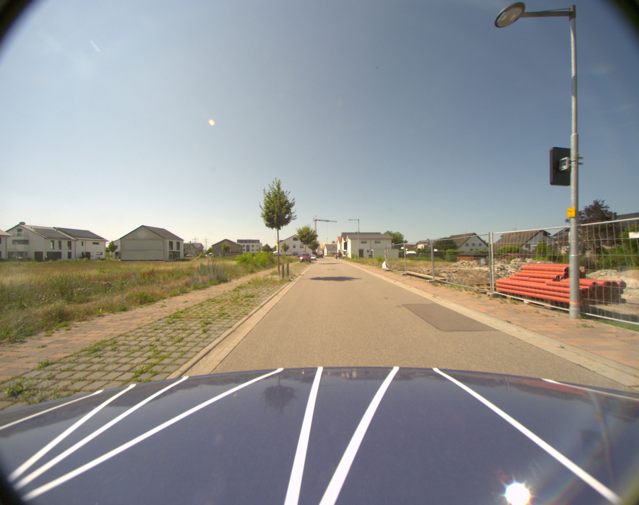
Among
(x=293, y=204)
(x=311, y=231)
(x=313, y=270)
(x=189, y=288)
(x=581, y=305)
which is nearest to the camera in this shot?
(x=581, y=305)

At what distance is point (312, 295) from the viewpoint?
8970mm

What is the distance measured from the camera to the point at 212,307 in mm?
6888

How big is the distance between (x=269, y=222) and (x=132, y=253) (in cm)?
6619

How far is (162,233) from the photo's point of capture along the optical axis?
205 ft

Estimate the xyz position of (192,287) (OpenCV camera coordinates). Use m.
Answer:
(-5.22, 1.31, 9.14)

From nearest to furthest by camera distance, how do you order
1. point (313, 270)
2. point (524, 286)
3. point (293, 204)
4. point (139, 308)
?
1. point (524, 286)
2. point (139, 308)
3. point (293, 204)
4. point (313, 270)

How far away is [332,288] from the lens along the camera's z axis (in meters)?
10.5

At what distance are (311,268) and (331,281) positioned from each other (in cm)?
1240

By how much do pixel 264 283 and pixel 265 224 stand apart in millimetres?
4335

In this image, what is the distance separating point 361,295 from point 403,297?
154 centimetres

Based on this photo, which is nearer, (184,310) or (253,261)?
(184,310)

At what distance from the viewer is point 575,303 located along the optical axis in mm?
4578

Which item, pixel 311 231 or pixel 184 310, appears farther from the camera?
pixel 311 231

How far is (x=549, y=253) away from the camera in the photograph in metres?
33.3

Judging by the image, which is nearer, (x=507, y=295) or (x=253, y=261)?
(x=507, y=295)

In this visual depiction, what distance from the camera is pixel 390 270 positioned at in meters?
17.3

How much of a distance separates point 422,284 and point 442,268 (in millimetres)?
14319

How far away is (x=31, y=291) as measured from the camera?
10330 millimetres

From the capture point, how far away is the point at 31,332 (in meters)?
4.25

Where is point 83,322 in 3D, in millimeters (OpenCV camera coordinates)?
(-5411, 1536, 5120)

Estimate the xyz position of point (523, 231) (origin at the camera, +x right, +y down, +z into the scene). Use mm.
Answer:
(60410, -6865, 66816)

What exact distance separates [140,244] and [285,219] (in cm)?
6554
